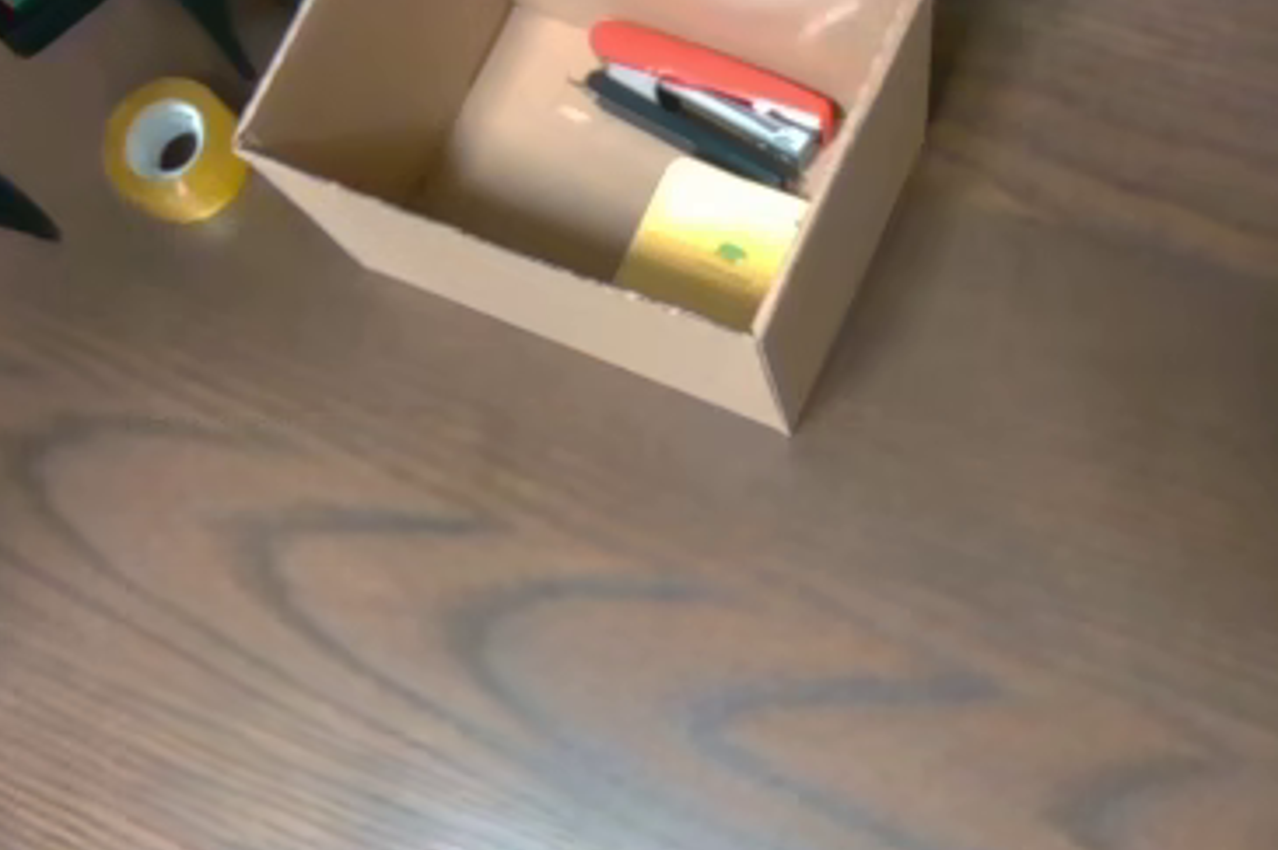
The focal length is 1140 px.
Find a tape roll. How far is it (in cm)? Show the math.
Pixel: (173, 131)
Edge pixels: (124, 103), (225, 204)
Size in the image = √((225 − 124)² + (204 − 103)²) = 143 px
True size ≈ 5.8 cm
Distance from the camera = focal length × true size ÷ size in the image = 1140 × 5.8 ÷ 143 = 46.2 cm
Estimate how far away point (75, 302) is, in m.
0.474
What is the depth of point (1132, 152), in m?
0.442
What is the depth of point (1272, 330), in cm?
42.5
